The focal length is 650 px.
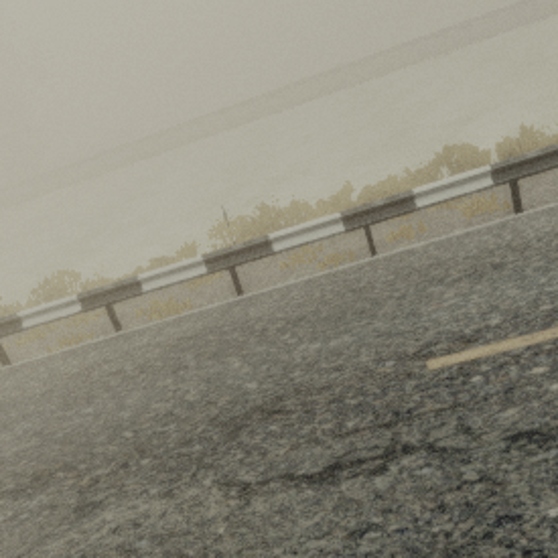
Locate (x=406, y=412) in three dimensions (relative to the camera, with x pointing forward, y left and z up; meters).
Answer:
(5.31, -1.01, -1.10)

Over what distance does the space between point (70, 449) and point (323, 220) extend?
4626 millimetres

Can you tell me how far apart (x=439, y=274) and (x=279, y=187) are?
41.0 ft

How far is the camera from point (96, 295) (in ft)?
30.9

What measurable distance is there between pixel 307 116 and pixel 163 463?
32.3 meters

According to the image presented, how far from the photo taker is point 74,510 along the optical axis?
5.31 metres

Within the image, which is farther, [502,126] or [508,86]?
[508,86]

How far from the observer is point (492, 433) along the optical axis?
479cm

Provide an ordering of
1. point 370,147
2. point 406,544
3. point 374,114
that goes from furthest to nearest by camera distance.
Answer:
point 374,114 → point 370,147 → point 406,544

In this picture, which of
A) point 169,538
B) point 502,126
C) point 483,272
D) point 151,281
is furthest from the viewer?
point 502,126

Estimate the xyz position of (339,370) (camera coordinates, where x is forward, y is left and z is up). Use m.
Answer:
(6.29, -0.56, -0.90)

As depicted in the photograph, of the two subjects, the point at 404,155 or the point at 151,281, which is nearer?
the point at 151,281

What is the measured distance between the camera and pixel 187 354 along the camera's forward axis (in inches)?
310

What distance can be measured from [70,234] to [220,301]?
632 inches

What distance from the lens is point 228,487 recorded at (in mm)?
5017

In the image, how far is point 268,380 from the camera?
6.53 m

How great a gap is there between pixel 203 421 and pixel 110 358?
2975 mm

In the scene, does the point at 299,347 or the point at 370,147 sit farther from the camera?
the point at 370,147
